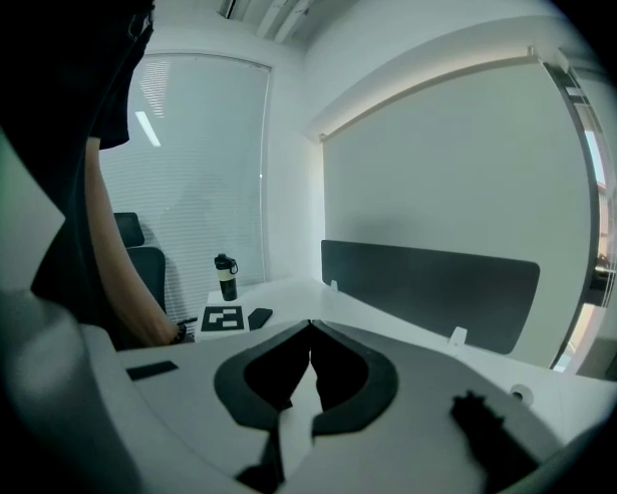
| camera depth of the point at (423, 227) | 51 cm |
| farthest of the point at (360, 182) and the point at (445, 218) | the point at (360, 182) |
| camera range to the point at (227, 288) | 66 cm |
